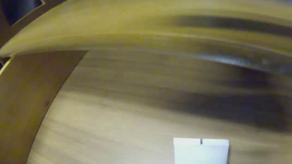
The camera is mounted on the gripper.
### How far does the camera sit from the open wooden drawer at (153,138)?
About 6.5 in.

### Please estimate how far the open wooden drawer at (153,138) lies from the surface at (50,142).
roughly 5.5 in

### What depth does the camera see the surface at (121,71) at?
It's 9.5 in away.

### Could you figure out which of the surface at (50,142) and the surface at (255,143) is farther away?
The surface at (50,142), I'd say.

